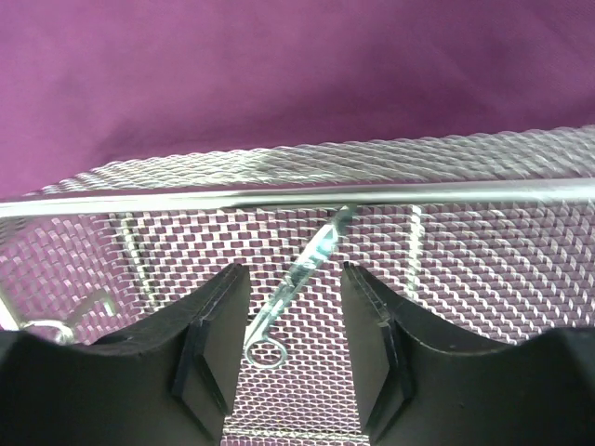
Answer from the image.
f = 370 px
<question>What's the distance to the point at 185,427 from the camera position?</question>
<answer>0.07 meters</answer>
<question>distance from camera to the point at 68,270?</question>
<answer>0.17 meters</answer>
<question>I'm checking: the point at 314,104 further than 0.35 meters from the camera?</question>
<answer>no</answer>
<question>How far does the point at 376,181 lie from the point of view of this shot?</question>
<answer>0.12 meters</answer>
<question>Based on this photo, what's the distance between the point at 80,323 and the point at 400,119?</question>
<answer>0.18 meters</answer>
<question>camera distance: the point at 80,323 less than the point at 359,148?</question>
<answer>no</answer>
